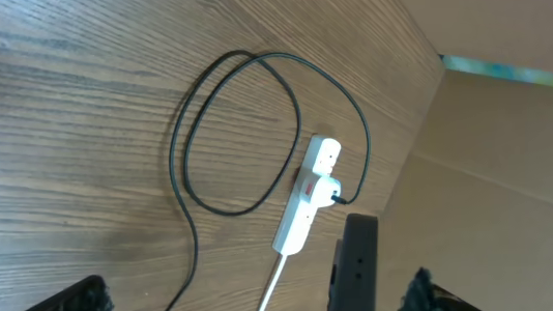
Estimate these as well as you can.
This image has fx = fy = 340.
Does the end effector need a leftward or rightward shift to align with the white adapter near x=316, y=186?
Right.
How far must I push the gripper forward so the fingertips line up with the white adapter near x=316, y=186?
About 380 millimeters.
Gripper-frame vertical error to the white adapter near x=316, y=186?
Down 166 millimeters.
